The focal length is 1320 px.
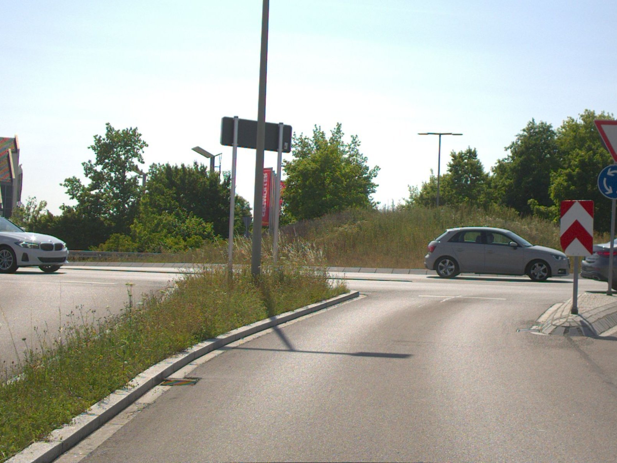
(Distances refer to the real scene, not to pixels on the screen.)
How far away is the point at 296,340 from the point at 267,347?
0.91 m

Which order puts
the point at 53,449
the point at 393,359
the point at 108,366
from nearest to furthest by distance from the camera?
the point at 53,449
the point at 108,366
the point at 393,359

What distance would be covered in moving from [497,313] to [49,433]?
516 inches

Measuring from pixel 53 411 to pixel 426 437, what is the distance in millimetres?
2485

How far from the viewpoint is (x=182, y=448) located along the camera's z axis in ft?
27.4

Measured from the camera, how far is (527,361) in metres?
13.8

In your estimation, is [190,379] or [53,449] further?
[190,379]

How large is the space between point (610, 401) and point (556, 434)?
6.03 ft

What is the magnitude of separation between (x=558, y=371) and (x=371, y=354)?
2.20m

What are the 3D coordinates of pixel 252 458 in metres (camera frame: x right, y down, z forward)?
(-0.34, 1.37, 8.01)

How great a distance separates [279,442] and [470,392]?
121 inches

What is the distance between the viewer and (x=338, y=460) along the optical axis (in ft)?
26.5

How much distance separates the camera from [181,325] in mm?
13527

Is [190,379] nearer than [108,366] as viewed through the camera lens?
No

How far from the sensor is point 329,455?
824 centimetres

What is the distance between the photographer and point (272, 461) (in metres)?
7.93

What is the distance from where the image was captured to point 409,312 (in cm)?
2037

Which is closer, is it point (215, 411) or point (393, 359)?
point (215, 411)

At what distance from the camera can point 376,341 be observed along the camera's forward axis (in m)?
15.5

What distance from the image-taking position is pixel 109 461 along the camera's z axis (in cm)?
796

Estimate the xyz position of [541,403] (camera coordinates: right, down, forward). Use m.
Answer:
(1.89, 1.38, 10.69)

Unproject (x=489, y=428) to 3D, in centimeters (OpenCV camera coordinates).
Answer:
(128, 138, 934)

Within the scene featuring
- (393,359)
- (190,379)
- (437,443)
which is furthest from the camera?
(393,359)
